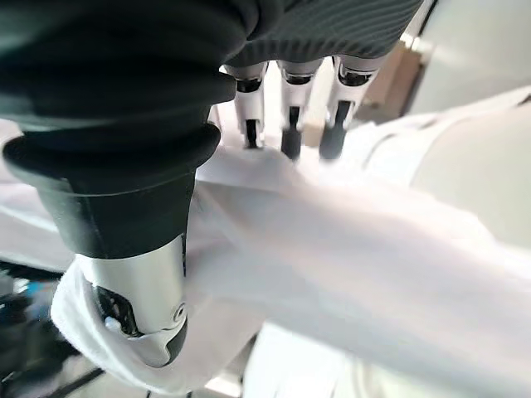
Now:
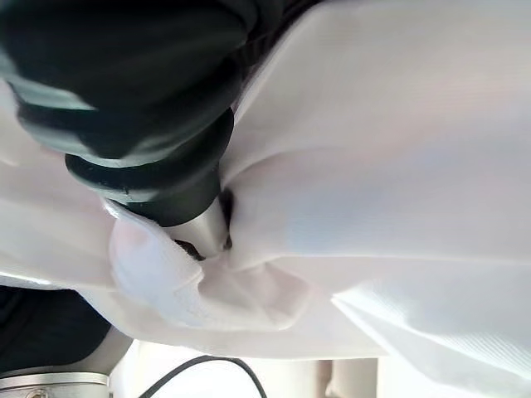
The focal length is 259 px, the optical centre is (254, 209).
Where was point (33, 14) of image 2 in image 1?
on the gripper
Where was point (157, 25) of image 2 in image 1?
on the gripper
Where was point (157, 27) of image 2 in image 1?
on the gripper
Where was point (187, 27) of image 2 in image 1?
on the gripper
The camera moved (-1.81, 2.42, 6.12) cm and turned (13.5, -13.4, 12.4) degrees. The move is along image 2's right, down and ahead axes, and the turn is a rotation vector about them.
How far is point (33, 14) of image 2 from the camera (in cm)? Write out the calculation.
Same point in image 1: it moves with the camera, so can't triangulate
Depth by eye ≈ 3.7 cm
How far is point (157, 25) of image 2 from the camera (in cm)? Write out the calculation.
Same point in image 1: it moves with the camera, so can't triangulate
Depth by eye ≈ 4.5 cm
